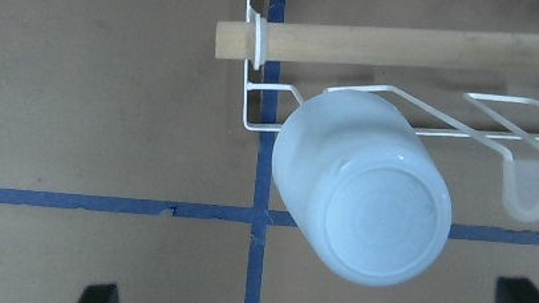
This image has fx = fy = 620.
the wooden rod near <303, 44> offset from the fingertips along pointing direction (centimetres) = 6.2
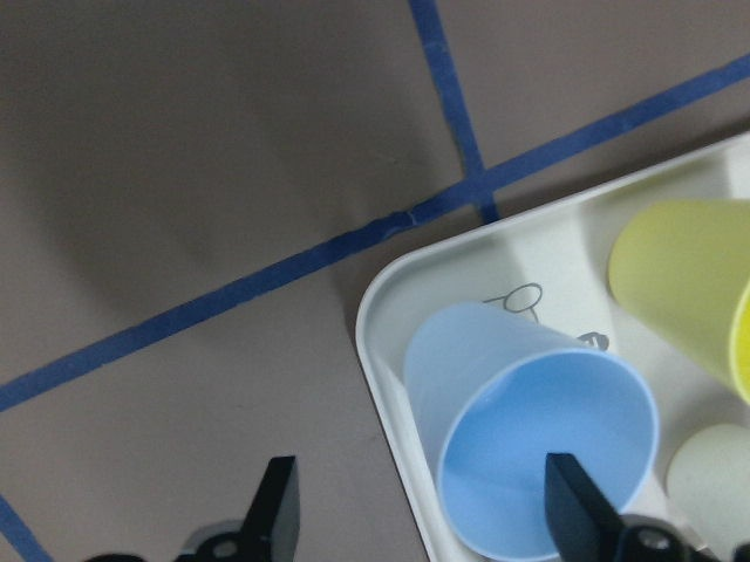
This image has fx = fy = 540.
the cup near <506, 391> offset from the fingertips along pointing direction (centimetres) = 6.5
